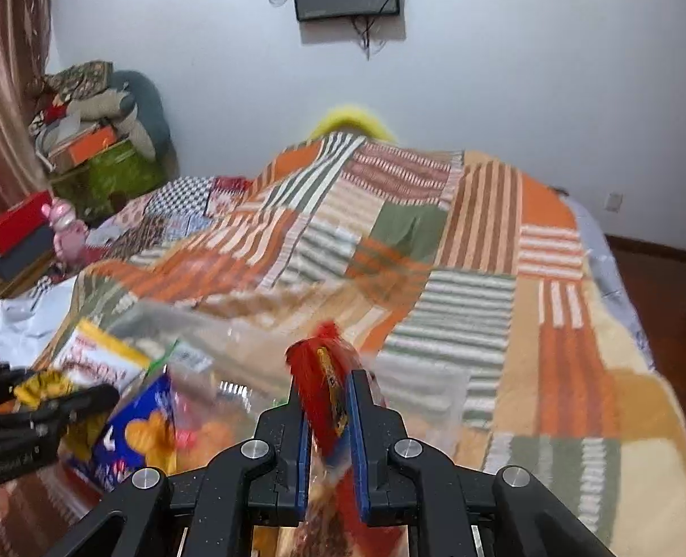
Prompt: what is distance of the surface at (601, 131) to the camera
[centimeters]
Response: Maybe 111.8 centimeters.

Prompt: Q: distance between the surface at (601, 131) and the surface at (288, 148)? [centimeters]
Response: Best guess: 135.0 centimeters.

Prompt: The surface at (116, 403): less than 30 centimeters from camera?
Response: Yep

